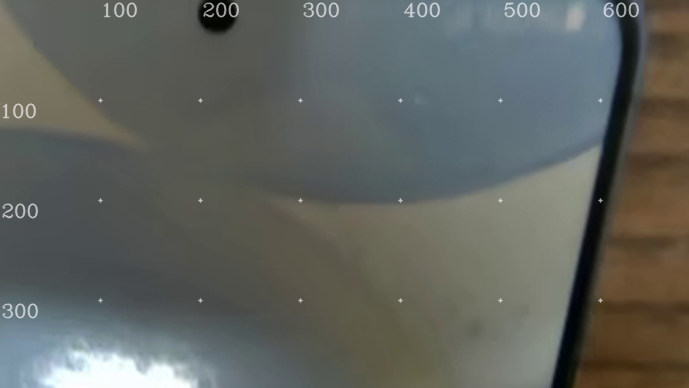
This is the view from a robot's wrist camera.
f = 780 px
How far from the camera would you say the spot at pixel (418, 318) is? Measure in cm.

9.1

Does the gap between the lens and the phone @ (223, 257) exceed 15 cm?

no

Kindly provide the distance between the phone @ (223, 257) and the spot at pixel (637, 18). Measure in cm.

4.8

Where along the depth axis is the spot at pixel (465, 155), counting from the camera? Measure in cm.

8.5

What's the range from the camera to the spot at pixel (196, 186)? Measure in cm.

8.1

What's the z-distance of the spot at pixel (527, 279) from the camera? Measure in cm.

9.2

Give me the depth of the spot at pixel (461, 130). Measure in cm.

8.4

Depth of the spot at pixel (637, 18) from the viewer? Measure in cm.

8.3

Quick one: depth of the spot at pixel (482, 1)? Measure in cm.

7.9

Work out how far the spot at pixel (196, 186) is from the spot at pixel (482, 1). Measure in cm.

3.4

